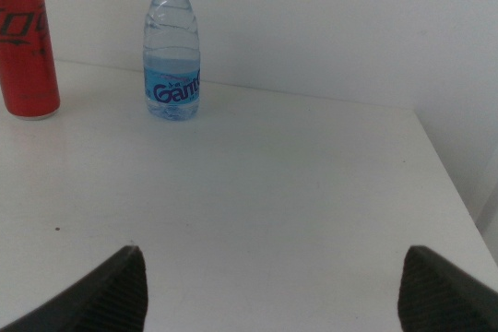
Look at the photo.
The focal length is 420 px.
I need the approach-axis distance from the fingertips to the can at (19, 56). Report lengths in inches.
I'd say 13.3 in.
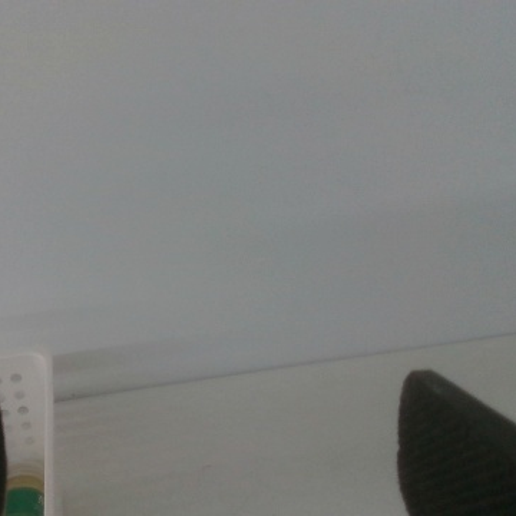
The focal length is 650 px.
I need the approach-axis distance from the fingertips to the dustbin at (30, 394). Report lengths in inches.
I'd say 13.8 in.
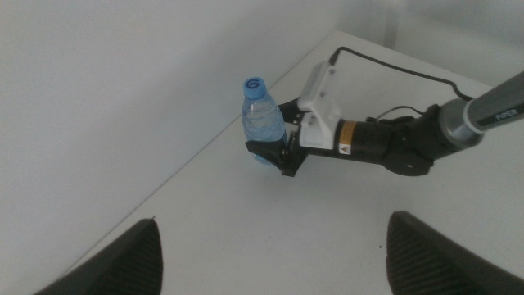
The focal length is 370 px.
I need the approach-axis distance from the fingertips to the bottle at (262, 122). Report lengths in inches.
I'd say 16.6 in.
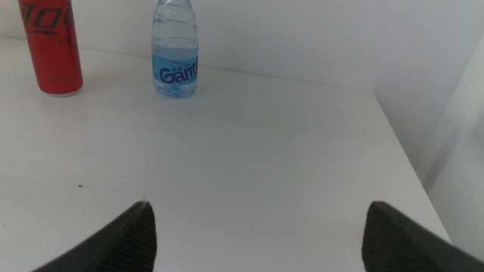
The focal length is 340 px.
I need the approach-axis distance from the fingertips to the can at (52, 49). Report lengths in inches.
I'd say 13.4 in.
